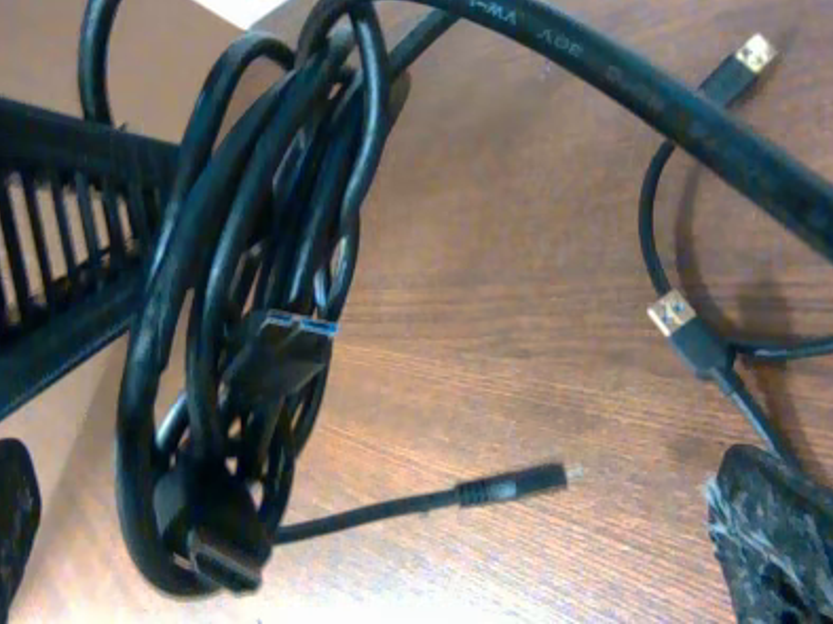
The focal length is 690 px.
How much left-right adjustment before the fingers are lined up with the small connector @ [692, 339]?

For the small connector @ [692, 339]: 0.114 m right.

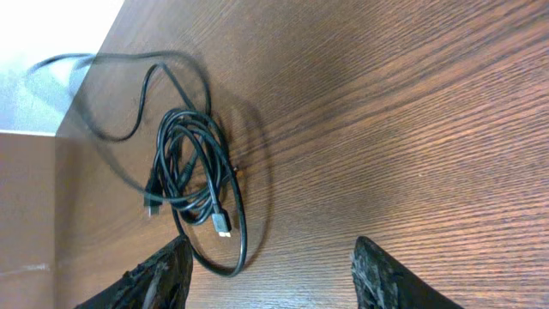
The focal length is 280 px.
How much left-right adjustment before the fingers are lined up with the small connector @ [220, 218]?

For the small connector @ [220, 218]: 0.048 m left.

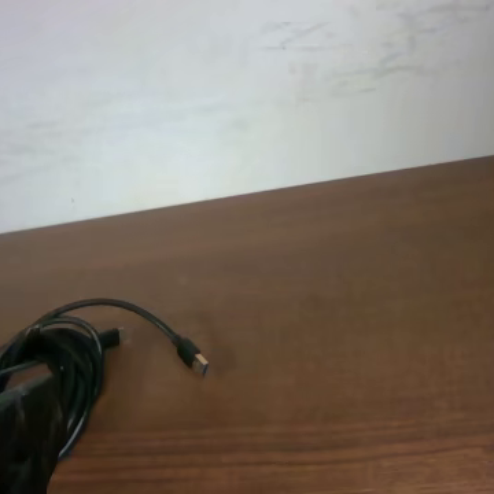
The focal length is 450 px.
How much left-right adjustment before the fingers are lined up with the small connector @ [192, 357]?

For the small connector @ [192, 357]: 0.074 m left.

